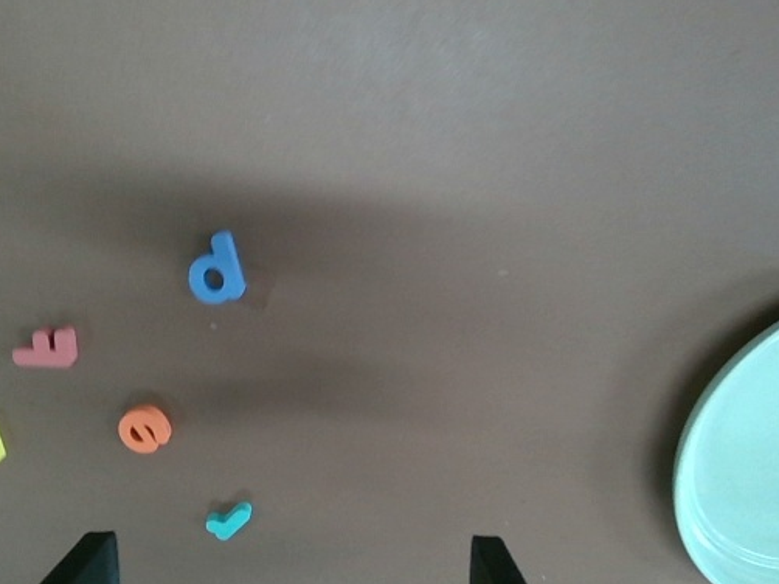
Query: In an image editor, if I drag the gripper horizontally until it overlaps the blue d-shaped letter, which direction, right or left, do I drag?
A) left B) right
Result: A
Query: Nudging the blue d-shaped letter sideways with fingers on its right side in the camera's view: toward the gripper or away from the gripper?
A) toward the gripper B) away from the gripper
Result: B
